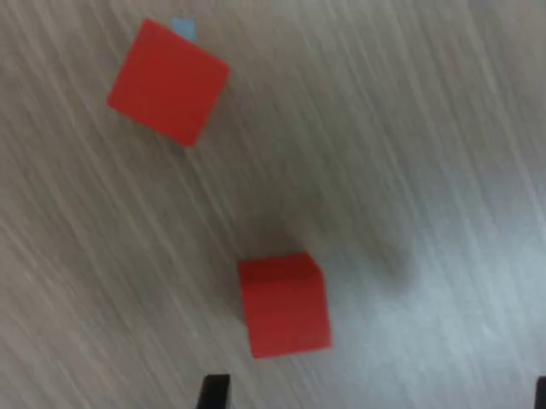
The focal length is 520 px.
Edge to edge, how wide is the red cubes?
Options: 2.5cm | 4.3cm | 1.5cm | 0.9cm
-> 2.5cm
